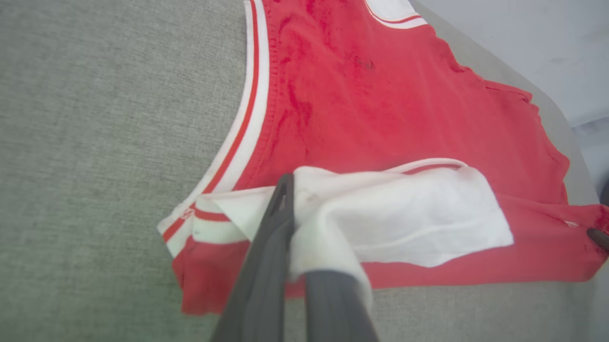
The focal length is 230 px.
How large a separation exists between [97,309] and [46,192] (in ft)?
0.180

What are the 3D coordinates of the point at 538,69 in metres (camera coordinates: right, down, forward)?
(0.658, -0.257, 0.621)

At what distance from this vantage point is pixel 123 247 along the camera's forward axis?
101 mm

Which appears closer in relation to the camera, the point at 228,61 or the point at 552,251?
the point at 228,61

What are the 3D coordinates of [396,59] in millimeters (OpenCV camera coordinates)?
(87, -95, 217)

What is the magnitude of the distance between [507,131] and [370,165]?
230 mm

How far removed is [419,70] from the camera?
0.227 metres

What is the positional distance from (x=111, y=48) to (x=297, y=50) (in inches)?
4.37

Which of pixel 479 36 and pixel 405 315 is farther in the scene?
pixel 479 36

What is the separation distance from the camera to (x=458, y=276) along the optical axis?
18.1 centimetres

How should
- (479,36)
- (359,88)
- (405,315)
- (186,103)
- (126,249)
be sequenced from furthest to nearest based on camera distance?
1. (479,36)
2. (359,88)
3. (405,315)
4. (186,103)
5. (126,249)

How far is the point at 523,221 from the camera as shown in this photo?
0.758 ft

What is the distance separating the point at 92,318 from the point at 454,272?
0.226 metres

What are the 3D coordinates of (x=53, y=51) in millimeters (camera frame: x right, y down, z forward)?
(-127, -56, 112)

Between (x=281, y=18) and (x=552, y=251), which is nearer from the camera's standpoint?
(x=281, y=18)

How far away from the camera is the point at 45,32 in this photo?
11.3cm

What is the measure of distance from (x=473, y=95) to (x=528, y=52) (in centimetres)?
54.0

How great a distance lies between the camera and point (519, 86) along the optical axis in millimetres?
359

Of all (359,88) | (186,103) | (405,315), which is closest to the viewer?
(186,103)

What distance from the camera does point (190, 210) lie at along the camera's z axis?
0.113 m

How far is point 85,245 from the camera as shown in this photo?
9.6 cm

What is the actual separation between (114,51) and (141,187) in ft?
0.256

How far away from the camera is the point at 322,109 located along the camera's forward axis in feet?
0.528
